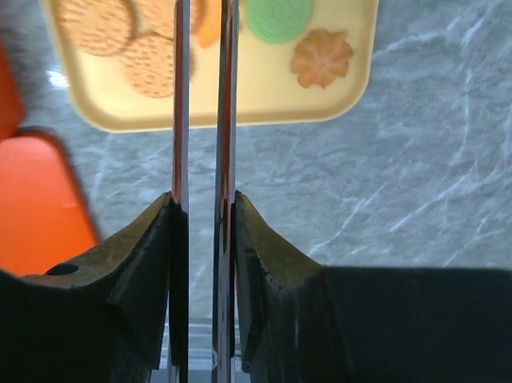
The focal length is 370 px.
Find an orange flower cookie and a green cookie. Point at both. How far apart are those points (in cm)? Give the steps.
Orange flower cookie: pixel (321, 56), depth ≈ 26.2 cm
Green cookie: pixel (278, 6), depth ≈ 24.6 cm
Offset across the image ≈ 4.4 cm
Depth offset = 26.2 - 24.6 = 1.6 cm
Distance = √(offset across the image² + depth offset²) = √(4.4² + 1.6²) = 4.7 cm
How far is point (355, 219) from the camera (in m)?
0.348
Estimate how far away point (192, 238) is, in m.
0.364
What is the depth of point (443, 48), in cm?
26.8
